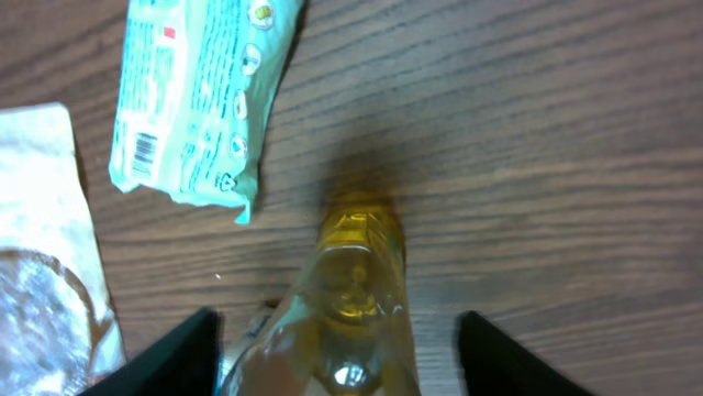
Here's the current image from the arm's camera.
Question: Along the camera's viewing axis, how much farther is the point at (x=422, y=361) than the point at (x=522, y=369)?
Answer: Approximately 5.3 inches.

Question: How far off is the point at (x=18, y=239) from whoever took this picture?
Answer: Approximately 7.4 inches.

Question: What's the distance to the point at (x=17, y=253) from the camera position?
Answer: Approximately 7.4 inches.

